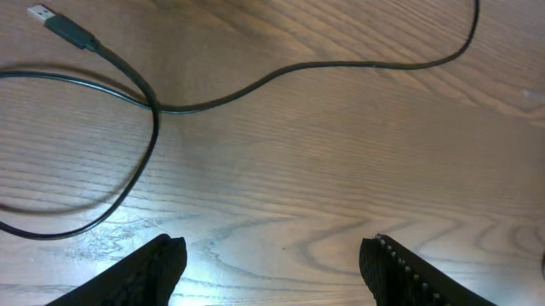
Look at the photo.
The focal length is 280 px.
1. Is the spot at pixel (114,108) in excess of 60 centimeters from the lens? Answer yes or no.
No
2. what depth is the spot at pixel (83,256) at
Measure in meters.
0.240 meters
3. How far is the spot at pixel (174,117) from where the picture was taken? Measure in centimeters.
25.3 centimeters
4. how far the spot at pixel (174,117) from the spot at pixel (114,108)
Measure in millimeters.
49 millimeters
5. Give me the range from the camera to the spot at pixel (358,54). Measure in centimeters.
31.9 centimeters
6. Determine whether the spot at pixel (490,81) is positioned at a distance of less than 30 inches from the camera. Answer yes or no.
Yes
